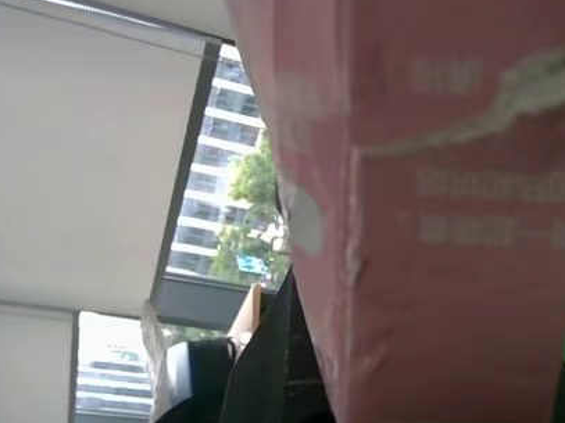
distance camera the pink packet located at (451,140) Around 4.8 cm.
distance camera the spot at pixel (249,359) Roughly 7.2 cm from the viewpoint.
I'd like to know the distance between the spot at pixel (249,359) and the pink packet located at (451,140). About 4.0 cm.
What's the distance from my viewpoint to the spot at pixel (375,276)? The camera is 5.4 cm from the spot at pixel (375,276).
